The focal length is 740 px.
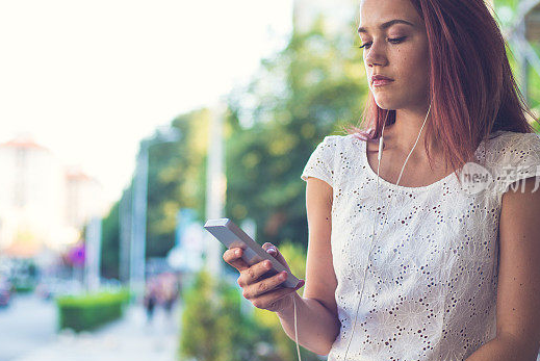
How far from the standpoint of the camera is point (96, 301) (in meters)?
24.8

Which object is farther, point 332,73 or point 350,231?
point 332,73

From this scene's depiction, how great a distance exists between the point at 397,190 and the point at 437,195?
91 millimetres

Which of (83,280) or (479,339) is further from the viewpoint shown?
(83,280)

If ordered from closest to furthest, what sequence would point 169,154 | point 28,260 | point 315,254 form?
1. point 315,254
2. point 169,154
3. point 28,260

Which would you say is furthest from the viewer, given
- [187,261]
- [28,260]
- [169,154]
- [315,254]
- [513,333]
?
[28,260]

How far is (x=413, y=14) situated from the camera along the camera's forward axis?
1557 millimetres

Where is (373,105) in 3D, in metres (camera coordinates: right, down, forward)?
(0.25, -0.18, 1.82)

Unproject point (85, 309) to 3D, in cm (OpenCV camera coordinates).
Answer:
(-567, 397, 2279)

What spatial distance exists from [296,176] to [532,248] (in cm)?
1757

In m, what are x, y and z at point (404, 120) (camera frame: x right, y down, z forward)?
(0.31, -0.14, 1.69)

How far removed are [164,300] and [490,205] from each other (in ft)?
81.3

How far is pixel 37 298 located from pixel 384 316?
55991 millimetres

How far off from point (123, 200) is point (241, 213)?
39983mm

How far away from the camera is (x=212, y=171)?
16.1 metres

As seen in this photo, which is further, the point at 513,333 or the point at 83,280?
the point at 83,280

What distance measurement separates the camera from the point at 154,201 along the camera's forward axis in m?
52.3

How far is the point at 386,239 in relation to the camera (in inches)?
61.7

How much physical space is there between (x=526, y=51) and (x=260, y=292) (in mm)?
6742

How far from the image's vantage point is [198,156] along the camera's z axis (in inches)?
1509

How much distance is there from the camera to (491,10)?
168 cm

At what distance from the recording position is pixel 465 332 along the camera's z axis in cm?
149

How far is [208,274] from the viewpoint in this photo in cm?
842
